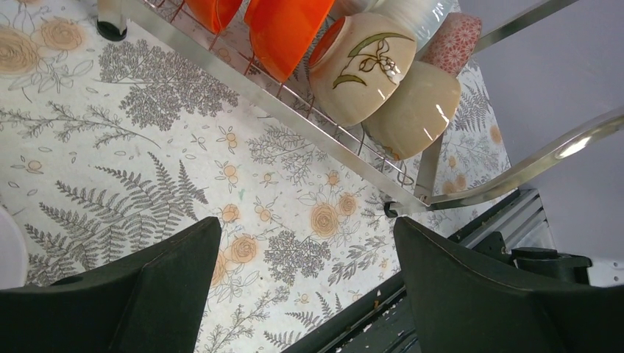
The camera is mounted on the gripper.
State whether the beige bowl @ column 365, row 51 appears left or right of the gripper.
Easy: right.
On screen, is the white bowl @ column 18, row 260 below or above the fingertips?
In the image, the white bowl @ column 18, row 260 is below the fingertips.
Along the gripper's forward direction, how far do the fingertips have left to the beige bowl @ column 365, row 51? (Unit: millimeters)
Approx. 182 mm.
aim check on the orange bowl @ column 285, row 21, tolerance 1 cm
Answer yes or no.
no
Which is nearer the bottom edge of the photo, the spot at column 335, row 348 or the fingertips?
The spot at column 335, row 348 is nearer the bottom of the photo than the fingertips.
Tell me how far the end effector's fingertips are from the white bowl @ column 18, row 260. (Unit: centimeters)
Looks like 18.9 cm.
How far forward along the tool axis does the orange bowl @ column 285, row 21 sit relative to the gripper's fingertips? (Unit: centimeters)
Around 18.5 cm to go.
